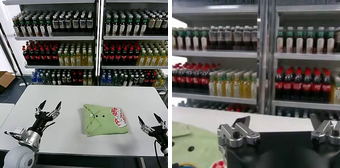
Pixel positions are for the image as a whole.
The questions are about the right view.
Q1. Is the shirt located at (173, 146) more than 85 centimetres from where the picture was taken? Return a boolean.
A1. false

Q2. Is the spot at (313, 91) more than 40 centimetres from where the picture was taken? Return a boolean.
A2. true

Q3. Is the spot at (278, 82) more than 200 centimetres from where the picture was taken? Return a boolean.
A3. false

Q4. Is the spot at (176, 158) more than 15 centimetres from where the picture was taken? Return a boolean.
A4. true

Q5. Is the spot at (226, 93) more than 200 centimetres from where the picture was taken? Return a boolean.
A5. false

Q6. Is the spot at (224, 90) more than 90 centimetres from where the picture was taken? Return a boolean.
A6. true

